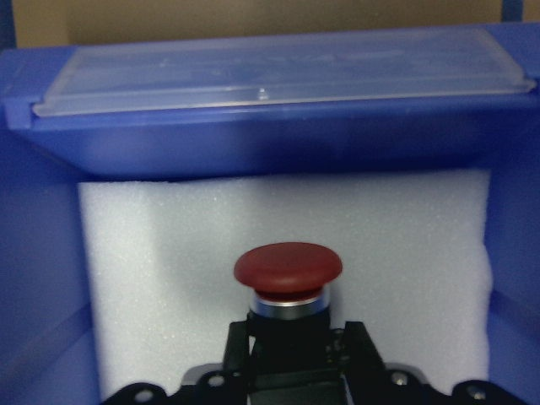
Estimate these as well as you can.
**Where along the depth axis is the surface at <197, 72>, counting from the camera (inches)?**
5.2

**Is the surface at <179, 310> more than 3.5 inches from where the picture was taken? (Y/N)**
Y

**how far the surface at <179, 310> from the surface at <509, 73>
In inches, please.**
6.0

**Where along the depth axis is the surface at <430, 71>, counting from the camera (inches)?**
5.0

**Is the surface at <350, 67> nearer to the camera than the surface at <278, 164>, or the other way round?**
surface at <350, 67>

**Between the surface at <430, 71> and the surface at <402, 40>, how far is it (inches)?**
0.7

